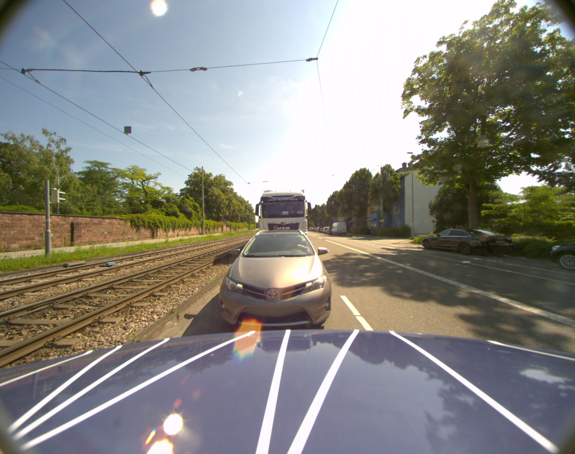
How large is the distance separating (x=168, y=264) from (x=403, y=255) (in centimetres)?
1192

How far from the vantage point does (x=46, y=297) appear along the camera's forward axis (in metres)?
4.95

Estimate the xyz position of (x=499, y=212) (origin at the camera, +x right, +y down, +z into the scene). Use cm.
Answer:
(1618, -132, 1552)

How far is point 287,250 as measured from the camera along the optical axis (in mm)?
4694

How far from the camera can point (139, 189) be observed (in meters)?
40.1

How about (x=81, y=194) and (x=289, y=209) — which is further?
(x=81, y=194)

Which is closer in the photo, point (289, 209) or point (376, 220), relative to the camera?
point (289, 209)

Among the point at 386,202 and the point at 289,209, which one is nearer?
the point at 289,209

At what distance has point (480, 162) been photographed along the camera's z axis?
12550 mm

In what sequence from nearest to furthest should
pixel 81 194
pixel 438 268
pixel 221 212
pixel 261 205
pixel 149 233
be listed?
pixel 438 268 < pixel 261 205 < pixel 149 233 < pixel 81 194 < pixel 221 212

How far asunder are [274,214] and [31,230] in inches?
538

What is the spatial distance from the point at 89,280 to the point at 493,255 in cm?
1832

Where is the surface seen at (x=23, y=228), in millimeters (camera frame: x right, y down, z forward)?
(-14474, -32, 11039)

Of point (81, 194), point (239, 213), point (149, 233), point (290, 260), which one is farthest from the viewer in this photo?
point (239, 213)

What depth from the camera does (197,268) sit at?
8.43 m

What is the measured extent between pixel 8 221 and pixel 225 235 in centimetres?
1915

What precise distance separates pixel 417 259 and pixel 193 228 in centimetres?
3020

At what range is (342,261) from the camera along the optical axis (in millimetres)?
9307

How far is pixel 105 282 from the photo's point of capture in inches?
250

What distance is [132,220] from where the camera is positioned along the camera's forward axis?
1847cm

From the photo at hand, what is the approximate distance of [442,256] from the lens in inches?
441

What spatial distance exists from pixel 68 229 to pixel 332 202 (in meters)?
56.5

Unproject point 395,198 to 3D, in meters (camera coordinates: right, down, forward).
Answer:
(15.60, -4.48, 29.53)
